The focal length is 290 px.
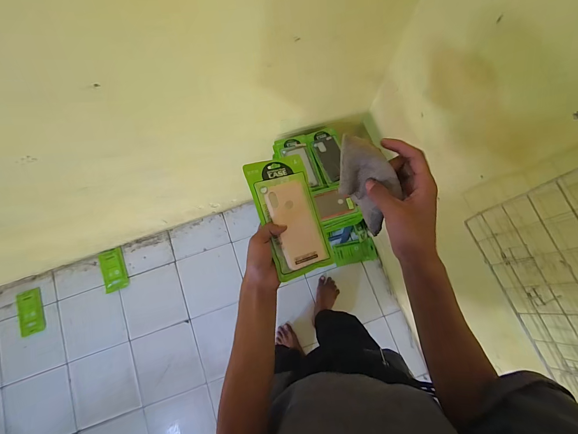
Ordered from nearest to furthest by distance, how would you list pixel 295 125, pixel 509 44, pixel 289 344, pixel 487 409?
pixel 487 409 → pixel 509 44 → pixel 295 125 → pixel 289 344

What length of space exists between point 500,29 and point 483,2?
62 millimetres

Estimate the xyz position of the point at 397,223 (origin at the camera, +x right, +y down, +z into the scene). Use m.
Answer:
(0.131, 0.008, 0.352)

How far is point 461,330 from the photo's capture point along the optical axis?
0.371m

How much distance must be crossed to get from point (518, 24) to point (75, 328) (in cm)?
197.3

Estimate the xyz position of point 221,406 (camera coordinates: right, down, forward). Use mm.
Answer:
(-98, 276, 423)

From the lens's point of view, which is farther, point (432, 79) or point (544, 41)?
point (432, 79)

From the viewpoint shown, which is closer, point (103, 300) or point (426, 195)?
point (426, 195)

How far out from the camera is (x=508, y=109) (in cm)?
56.0

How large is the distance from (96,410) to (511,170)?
1.888 metres

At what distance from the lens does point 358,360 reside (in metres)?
0.551

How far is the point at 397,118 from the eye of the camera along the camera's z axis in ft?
3.021

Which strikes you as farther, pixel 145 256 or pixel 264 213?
pixel 145 256

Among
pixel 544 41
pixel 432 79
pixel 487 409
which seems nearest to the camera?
pixel 487 409

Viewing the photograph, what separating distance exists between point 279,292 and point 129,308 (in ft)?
2.498

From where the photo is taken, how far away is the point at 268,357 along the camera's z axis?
453 millimetres

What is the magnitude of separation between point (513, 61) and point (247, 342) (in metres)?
0.666

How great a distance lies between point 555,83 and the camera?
0.466 meters

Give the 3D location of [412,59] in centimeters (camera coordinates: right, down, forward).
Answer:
(32.0, -40.7, 75.1)

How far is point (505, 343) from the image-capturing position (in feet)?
2.456

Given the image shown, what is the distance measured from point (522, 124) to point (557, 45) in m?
0.136

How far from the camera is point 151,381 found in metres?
1.418

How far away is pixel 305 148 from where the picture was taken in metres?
1.000
